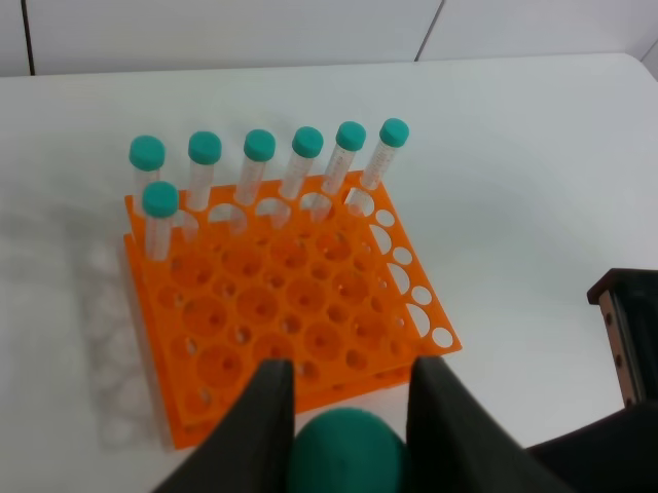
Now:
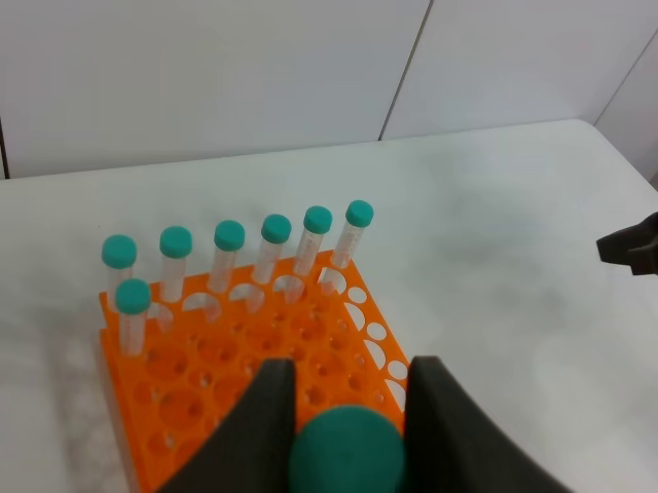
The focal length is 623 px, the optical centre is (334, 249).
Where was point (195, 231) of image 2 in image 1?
[224, 139]
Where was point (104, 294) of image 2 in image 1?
[130, 197]
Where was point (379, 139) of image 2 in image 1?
[416, 59]
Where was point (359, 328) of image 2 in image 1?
[384, 251]
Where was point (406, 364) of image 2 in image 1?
[430, 290]
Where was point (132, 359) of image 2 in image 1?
[156, 264]
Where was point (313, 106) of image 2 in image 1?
[350, 18]
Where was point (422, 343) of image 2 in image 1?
[446, 272]
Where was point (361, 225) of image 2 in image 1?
[395, 145]
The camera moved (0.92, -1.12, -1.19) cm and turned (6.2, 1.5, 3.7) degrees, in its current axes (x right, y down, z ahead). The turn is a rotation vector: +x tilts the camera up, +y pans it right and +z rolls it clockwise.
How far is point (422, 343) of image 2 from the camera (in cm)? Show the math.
Same point in image 1: (446, 272)
Lens distortion: small
Without the rotation = (446, 272) rotated by (-6.2, -1.5, -3.7) degrees = (434, 333)
Parallax in x = 434 - 422 = 12 px
Pixels from centre = 434 - 334 = 100 px
Depth = (focal length * move right - pixels from centre * move ahead) / parallax = (623 * 0.92 - 100 * (-1.19)) / 12 = (573.16 - (-119)) / 12 = 692.16 / 12 = 57.7 cm
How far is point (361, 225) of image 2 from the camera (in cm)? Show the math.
Same point in image 1: (395, 145)
Lens distortion: small
Without the rotation = (395, 145) rotated by (-6.2, -1.5, -3.7) degrees = (373, 210)
Parallax in y = 210 - 225 = -15 px
Pixels from centre = 210 - 249 = -39 px
Depth = (focal length * move down - pixels from centre * move ahead) / parallax = (623 * (-1.12) - (-39) * (-1.19)) / (-15) = (-697.76 - 46.41) / (-15) = -744.17 / (-15) = 49.6 cm
